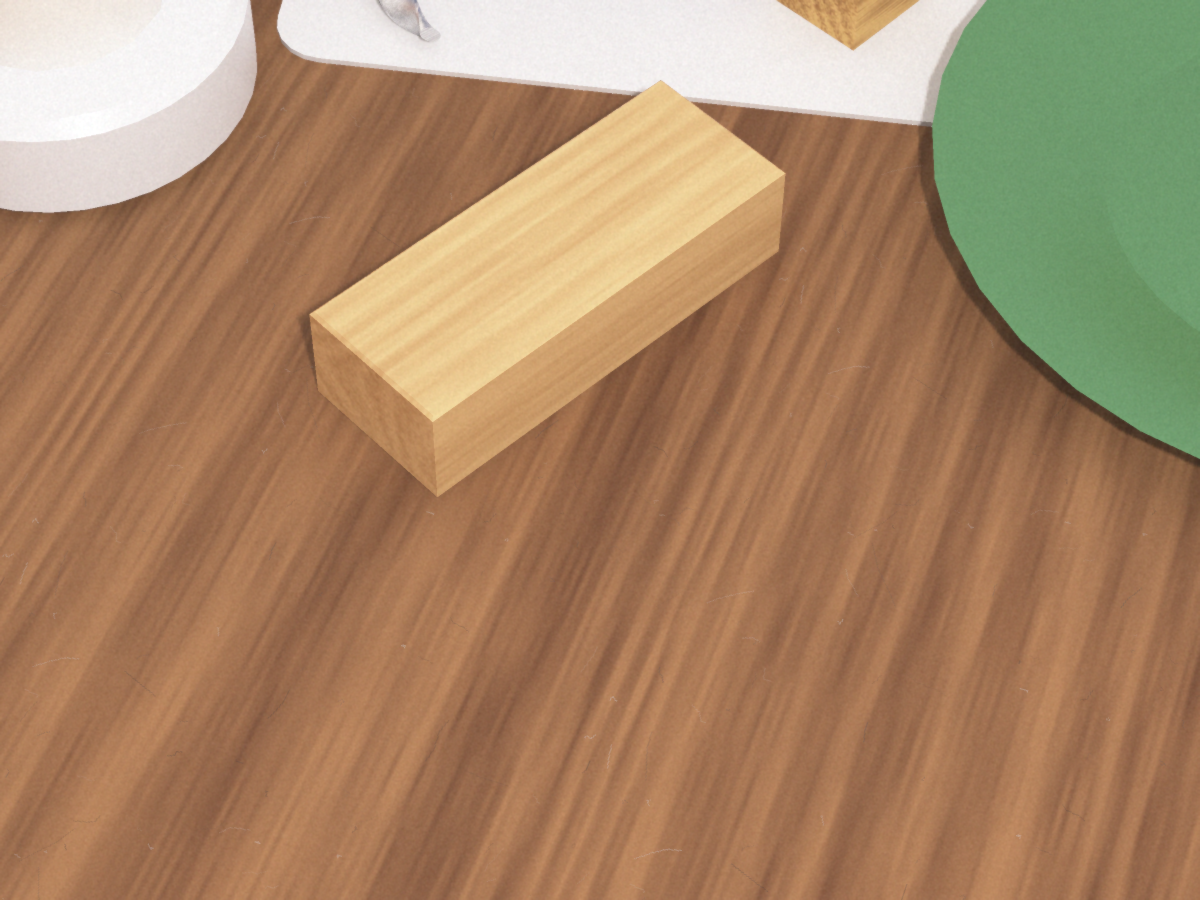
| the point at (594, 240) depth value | 703 millimetres |
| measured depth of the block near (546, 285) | 693 millimetres |
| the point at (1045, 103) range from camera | 761 millimetres |
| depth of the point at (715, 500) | 693 millimetres |
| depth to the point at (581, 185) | 714 millimetres |
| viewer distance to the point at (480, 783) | 642 millimetres |
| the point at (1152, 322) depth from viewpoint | 718 millimetres |
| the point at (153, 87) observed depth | 731 millimetres |
